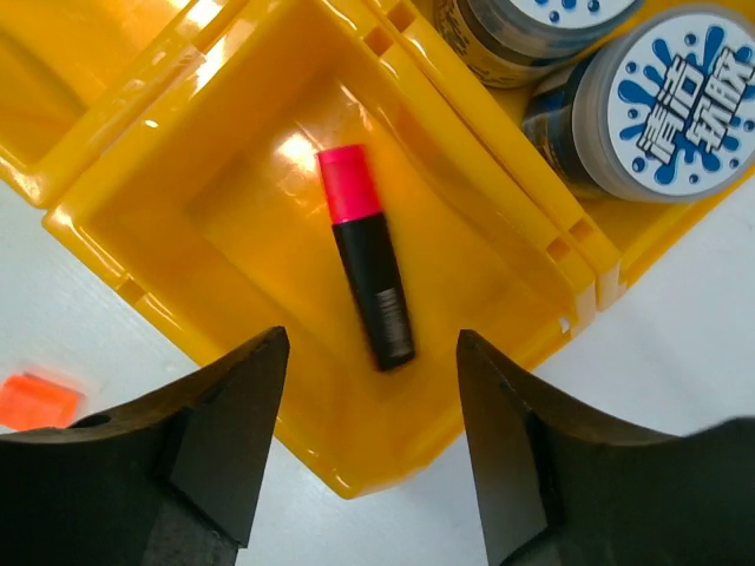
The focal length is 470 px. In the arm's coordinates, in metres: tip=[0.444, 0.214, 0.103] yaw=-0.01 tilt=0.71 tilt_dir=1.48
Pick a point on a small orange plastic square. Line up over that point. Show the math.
Small orange plastic square: pixel (32, 403)
Where the gripper would land: (366, 297)
Gap right in the image ≈ -0.165 m
Gap up in the image ≈ -0.056 m
Image right, in the arm's axes = (cos(yaw), sin(yaw)) = (cos(-0.01), sin(-0.01)) = (1.000, -0.010)
Image up, in the arm's axes = (-sin(yaw), cos(yaw)) = (0.010, 1.000)
Move = gap right × image right + gap up × image up = -0.165 × (1.000, -0.010) + (-0.056) × (0.010, 1.000) = (-0.166, -0.054) m
Target = tip + move = (0.444, 0.214) + (-0.166, -0.054) = (0.278, 0.160) m
Distance to move = √((-0.166)² + (-0.054)²) = 0.175 m
Lined up to begin with (within 0.02 m)? 0.175 ≥ 0.02, so no
